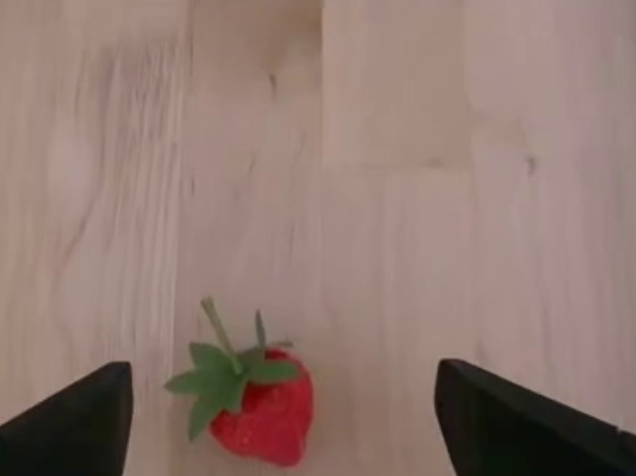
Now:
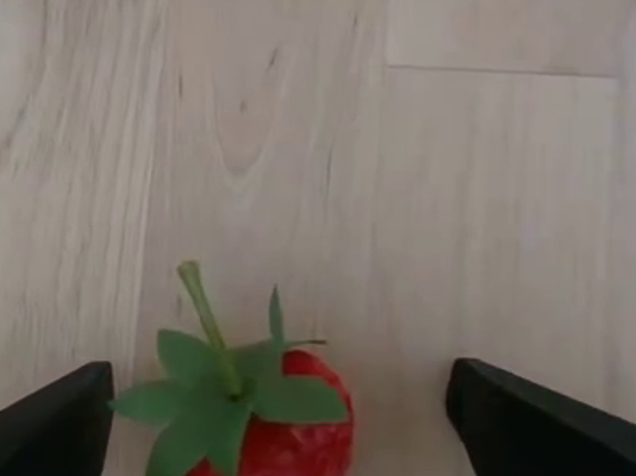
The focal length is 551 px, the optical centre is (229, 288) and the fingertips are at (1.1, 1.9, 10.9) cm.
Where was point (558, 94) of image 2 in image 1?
[433, 181]
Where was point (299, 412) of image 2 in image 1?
[273, 379]
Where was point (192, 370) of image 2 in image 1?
[211, 363]
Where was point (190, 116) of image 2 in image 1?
[201, 205]
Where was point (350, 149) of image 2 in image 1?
[304, 222]
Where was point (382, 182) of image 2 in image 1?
[325, 241]
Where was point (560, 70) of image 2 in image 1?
[433, 165]
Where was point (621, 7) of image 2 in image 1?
[469, 119]
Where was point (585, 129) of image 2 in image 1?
[451, 202]
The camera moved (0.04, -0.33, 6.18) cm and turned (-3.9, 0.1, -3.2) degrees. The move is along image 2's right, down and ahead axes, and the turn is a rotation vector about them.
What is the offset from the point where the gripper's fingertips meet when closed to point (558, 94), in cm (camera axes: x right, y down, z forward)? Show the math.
In image 1: (433, 181)
Lens distortion: small
Corrected for the turn = (433, 181) rotated by (3.9, -0.1, 3.2) degrees = (442, 153)
Disparity in x = 442 - 558 = -116 px
Pixels from centre = 442 - 229 = 213 px
Depth = (focal length * move right - pixels from centre * move ahead) / disparity = (551 * 0.04 - 213 * 6.18) / (-116) = (22.04 - 1316.34) / (-116) = -1294.3 / (-116) = 11.2 cm
Right of the camera = (x - centre x) * depth / focal length = (558 - 229) * 11.2 / 551 = 6.7 cm
Down from the camera = (y - centre y) * depth / focal length = (94 - 288) * 11.2 / 551 = -3.9 cm
From the fingertips = (right, down, depth) - fingertips = (6.7, -3.9, 11.2) - (1.1, 1.9, 10.9) = (5.6, -5.8, 0.3) cm
Between the fingers? no
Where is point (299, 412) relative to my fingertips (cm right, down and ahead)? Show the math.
In image 1: (273, 379)
Lens distortion: small
Corrected for the turn = (273, 379) rotated by (3.9, -0.1, 3.2) degrees = (268, 343)
Disparity in y = 343 - 412 = -69 px
Pixels from centre = 343 - 288 = 55 px
Depth = (focal length * move down - pixels from centre * move ahead) / disparity = (551 * (-0.33) - 55 * 6.18) / (-69) = (-181.83 - 339.9) / (-69) = -521.73 / (-69) = 7.6 cm
Right of the camera = (x - centre x) * depth / focal length = (299 - 229) * 7.6 / 551 = 1.0 cm
Down from the camera = (y - centre y) * depth / focal length = (412 - 288) * 7.6 / 551 = 1.7 cm
From the fingertips = (right, down, depth) - fingertips = (1.0, 1.7, 7.6) - (1.1, 1.9, 10.9) = (-0.1, -0.2, -3.3) cm
Between the fingers? maybe
